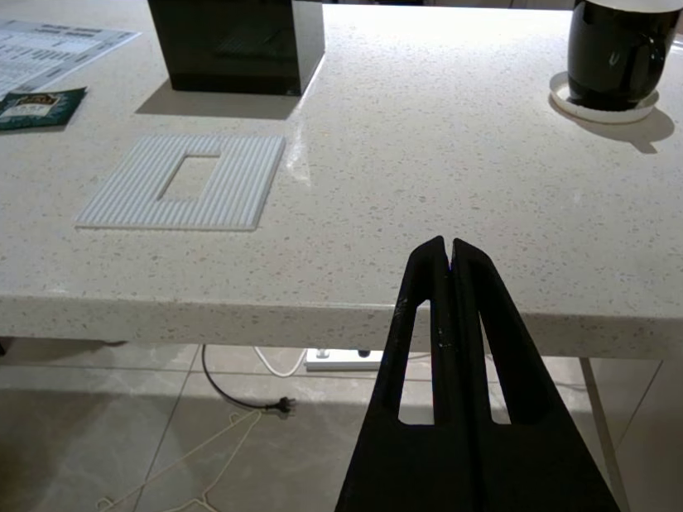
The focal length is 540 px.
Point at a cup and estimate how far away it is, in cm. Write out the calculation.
Pixel: (627, 12)
Endpoints: (570, 37), (666, 54)
Apparent size = √((666 − 570)² + (54 − 37)²) = 97 px
Actual size ≈ 8.4 cm
Distance from the camera = focal length × actual size / apparent size = 540 × 8.4 / 97 = 46.8 cm
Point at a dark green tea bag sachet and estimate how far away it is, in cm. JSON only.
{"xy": [27, 110], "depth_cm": 49.1}
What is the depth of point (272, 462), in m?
1.177
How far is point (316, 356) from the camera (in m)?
1.372
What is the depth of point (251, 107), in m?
0.520
